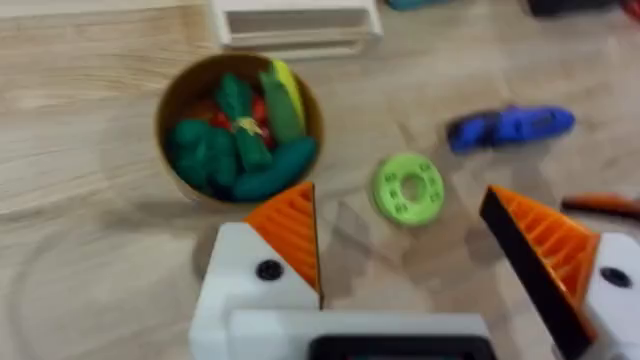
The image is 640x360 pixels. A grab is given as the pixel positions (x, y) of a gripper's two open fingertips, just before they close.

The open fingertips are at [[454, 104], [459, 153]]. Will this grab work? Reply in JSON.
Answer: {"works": false, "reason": "off_balance"}

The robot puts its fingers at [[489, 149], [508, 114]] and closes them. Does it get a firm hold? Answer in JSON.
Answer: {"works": false, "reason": "too_narrow"}

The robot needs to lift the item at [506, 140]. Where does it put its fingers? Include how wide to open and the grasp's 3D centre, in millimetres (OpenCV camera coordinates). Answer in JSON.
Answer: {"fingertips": [[499, 108], [509, 153]], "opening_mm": 64, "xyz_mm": [260, -73, 505]}

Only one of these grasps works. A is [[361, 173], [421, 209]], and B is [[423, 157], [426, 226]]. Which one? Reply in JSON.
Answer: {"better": "B", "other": "finger_hits_object"}

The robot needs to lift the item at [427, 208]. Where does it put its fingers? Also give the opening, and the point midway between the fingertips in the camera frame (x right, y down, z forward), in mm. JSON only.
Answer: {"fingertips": [[393, 154], [402, 227]], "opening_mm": 90, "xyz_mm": [98, 9, 443]}

